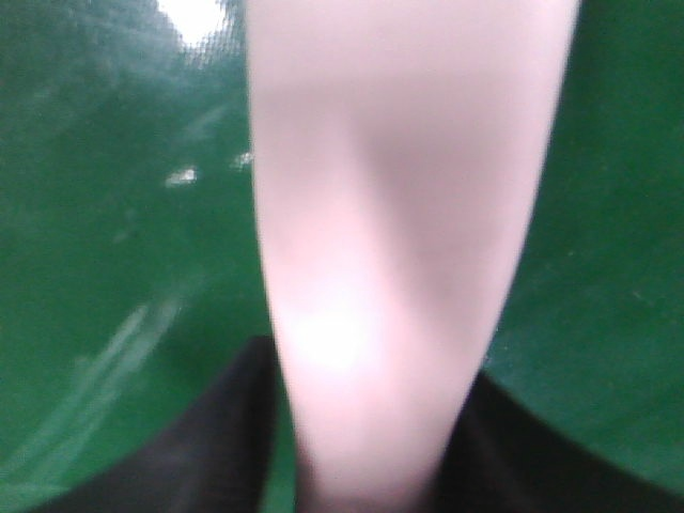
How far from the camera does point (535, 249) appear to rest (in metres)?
0.137

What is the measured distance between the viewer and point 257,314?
14.5 cm

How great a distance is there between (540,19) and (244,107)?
0.068m

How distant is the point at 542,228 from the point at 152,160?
0.321ft

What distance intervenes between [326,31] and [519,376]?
118 millimetres

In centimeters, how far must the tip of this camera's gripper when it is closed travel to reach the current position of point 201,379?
5.4

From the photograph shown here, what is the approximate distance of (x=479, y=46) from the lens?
68mm

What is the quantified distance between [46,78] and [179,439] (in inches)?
3.49

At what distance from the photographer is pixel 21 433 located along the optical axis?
0.162 m

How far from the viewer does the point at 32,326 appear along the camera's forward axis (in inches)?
5.79

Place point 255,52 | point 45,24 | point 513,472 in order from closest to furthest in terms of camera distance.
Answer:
point 513,472
point 255,52
point 45,24

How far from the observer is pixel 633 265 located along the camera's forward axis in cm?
13.8

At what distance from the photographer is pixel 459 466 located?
9.7 cm

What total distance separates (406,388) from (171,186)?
8.0 centimetres

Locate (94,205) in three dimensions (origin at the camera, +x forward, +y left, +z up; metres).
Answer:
(0.133, 0.062, 0.008)

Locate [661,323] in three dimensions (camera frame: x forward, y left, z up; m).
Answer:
(0.144, -0.086, -0.023)

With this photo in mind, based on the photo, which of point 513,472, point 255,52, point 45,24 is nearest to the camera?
point 513,472

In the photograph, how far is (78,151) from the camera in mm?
128

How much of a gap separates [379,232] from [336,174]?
0.011 meters

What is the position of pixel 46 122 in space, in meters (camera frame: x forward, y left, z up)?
(0.125, 0.070, 0.027)

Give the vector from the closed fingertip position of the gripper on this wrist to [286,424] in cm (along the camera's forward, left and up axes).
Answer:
(5.6, 1.9, -3.2)

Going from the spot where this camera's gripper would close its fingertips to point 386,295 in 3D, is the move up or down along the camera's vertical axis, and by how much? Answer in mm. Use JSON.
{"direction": "up", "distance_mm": 22}

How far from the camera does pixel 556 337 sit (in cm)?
14.7

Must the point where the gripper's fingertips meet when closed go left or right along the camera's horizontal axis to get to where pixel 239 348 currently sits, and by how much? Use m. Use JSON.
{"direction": "left", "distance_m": 0.029}

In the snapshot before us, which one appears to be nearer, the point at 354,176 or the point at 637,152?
the point at 354,176

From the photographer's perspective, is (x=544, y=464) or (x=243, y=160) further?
(x=243, y=160)

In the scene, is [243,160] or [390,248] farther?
[243,160]
